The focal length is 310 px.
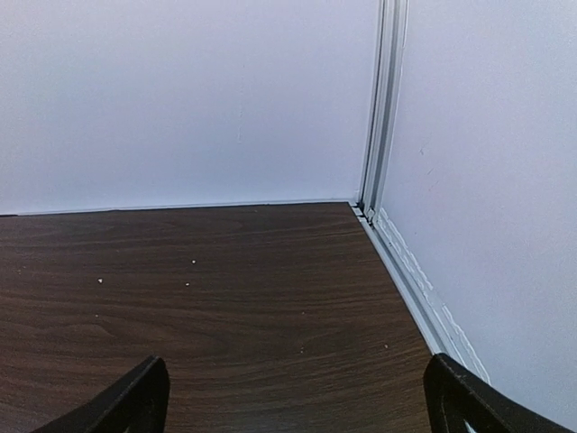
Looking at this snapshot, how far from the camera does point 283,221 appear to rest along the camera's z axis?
16.60 inches

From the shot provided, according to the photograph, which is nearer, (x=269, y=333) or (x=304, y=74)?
(x=269, y=333)

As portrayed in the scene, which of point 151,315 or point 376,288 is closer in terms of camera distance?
point 151,315

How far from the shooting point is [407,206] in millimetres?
398

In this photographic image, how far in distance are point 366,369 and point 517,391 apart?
0.449 ft

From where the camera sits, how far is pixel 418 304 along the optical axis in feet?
0.96

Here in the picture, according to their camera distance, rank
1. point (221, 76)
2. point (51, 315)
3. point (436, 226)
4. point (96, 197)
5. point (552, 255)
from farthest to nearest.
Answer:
point (96, 197) > point (221, 76) > point (436, 226) > point (51, 315) > point (552, 255)

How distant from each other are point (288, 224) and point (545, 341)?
1.091ft

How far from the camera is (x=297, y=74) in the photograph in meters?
0.40

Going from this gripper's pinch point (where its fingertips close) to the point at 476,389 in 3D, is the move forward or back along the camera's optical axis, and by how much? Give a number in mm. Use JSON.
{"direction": "back", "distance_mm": 28}

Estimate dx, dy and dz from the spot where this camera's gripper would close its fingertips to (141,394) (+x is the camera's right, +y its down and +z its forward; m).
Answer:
(-0.047, -0.001, -0.019)

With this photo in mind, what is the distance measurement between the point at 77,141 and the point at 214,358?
39.4 cm

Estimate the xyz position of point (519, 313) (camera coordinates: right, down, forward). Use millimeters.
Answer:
(184, 80, 192)

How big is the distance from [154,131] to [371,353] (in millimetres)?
400

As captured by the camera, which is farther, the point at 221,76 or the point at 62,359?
the point at 221,76

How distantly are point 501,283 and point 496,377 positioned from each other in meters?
0.09

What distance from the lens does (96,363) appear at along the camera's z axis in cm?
20.6

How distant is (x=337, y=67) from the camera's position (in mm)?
403

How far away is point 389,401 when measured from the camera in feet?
0.65

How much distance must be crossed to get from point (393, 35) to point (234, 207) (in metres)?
0.35

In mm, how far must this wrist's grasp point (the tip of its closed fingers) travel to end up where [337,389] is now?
148

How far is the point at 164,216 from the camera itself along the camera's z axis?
1.378ft

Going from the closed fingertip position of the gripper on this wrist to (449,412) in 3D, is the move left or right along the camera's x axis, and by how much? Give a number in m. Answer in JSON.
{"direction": "right", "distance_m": 0.048}

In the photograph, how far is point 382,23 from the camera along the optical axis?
37.5 cm

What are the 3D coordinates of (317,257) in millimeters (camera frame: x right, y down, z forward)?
(29, 50, 356)

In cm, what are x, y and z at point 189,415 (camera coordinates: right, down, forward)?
(-7.6, 14.7, 18.2)

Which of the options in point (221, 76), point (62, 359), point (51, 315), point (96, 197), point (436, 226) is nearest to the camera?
point (62, 359)
